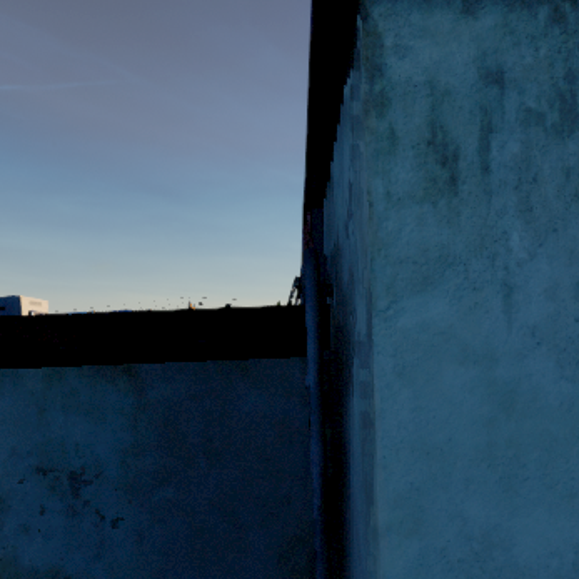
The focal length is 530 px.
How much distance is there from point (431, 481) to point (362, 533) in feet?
1.43

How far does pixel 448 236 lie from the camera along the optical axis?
3.83ft

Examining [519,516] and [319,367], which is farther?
[319,367]

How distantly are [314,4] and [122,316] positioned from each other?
68.0 inches

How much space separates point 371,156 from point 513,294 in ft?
1.41

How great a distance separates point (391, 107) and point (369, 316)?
0.45 meters

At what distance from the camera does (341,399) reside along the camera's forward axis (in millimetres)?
2087

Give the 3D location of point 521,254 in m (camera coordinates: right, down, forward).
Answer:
(0.51, -0.07, 1.16)

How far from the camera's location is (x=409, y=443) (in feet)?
3.67

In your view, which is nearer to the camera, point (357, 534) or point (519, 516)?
point (519, 516)

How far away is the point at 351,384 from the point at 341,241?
512 mm

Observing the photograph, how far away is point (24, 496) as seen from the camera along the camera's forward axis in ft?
8.78

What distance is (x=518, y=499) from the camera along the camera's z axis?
1.10 meters

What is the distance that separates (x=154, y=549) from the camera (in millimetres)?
2634

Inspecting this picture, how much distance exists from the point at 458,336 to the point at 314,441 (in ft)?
3.17

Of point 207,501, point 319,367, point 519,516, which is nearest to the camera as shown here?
point 519,516

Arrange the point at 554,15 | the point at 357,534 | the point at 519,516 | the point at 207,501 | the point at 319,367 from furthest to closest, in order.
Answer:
the point at 207,501
the point at 319,367
the point at 357,534
the point at 554,15
the point at 519,516

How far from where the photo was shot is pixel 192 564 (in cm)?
262

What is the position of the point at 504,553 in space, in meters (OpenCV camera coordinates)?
(0.47, 0.58, 1.09)

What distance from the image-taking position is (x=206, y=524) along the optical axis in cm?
264

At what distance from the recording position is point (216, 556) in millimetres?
2624

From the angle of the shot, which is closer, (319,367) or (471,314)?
(471,314)

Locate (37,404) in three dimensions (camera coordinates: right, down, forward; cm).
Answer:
(-128, 60, 273)
